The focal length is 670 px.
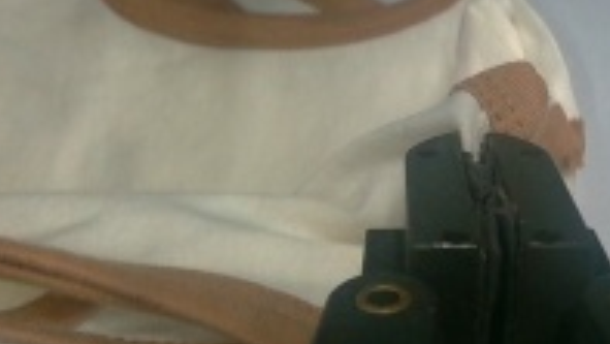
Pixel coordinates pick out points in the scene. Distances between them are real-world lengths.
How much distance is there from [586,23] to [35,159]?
0.569 ft

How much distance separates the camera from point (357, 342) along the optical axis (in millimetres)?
67

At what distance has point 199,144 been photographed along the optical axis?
8.18 inches

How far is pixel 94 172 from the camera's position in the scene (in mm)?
217

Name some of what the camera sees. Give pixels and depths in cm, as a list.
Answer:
- cream cloth bag [137, 153]: 21.4 cm

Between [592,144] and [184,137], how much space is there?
11.9cm

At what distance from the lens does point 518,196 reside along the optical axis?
3.42 inches

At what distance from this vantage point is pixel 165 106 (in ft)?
0.713

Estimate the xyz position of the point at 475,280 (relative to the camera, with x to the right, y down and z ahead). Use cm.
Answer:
(2.1, 1.3, 7.9)

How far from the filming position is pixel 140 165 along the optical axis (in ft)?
0.697

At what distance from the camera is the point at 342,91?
0.647ft

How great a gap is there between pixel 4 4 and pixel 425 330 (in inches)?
9.28

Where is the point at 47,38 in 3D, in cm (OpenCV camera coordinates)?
(-8.6, -4.5, 24.4)

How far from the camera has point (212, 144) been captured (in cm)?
20.6
